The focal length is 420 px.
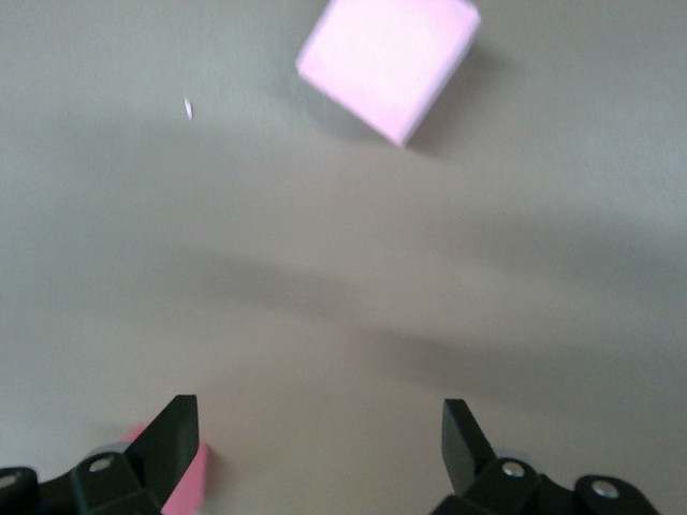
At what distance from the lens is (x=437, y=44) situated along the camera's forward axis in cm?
18.1

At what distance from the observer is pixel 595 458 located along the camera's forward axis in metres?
0.277

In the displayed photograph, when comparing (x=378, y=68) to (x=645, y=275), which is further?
(x=645, y=275)

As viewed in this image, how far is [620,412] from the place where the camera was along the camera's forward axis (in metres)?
0.266

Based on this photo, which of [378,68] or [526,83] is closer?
[378,68]

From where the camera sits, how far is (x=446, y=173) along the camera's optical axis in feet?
0.817

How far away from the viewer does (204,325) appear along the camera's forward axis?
303mm

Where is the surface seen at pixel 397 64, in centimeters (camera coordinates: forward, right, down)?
(18.6, 2.3, -8.9)

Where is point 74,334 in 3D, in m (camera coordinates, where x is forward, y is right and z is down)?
(0.325, -0.215, 0.057)

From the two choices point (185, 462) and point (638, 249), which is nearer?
point (185, 462)

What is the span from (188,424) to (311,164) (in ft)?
0.556

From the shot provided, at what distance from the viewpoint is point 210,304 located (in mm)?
298

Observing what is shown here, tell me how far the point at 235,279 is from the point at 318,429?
0.127 metres

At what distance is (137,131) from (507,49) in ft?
0.769

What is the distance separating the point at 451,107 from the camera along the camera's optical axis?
240mm

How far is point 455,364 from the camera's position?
0.278m

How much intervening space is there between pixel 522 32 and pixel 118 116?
25.4 centimetres
